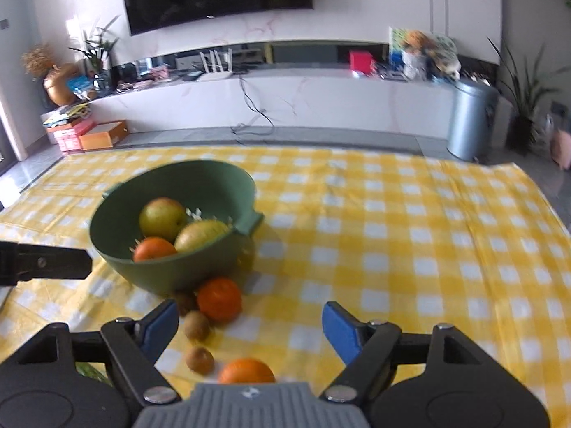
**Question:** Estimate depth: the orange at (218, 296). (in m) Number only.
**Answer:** 0.29

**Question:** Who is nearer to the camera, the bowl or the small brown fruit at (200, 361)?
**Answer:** small brown fruit

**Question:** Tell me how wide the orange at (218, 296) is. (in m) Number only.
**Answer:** 0.04

